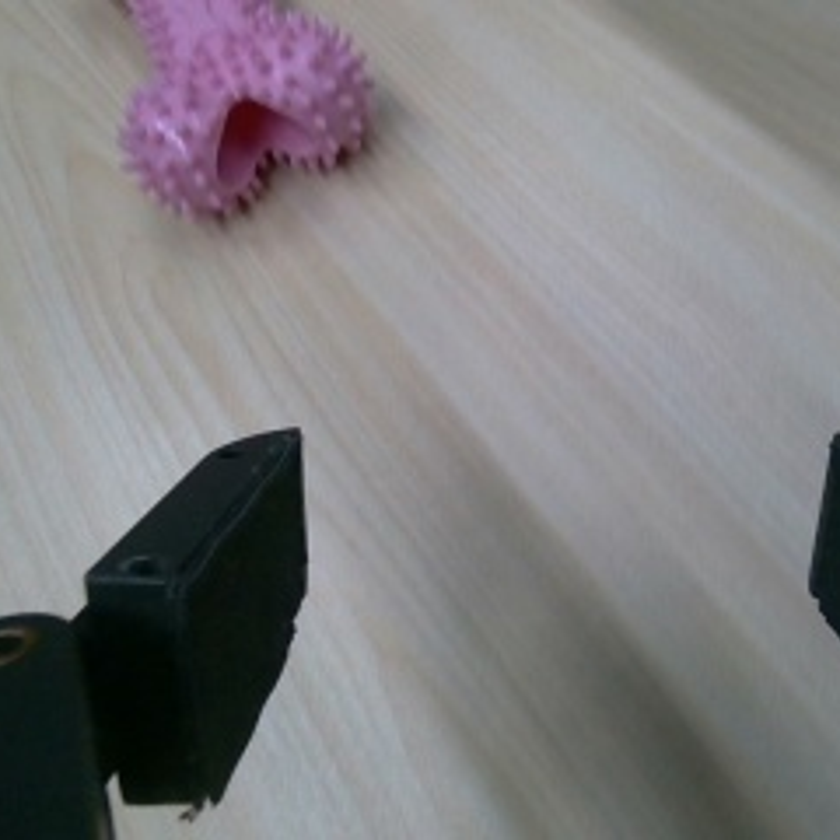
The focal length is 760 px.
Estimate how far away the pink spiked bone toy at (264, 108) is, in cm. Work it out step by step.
Actual size ≈ 5.1 cm
Edges: (131, 108), (365, 108)
Size in pixels = 365 − 131 = 234 px
Distance = focal length × actual size / size in pixels = 760 × 5.1 / 234 = 16.6 cm
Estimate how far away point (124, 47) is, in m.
0.214
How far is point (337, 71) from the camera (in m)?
0.165
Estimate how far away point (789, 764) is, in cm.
12.5
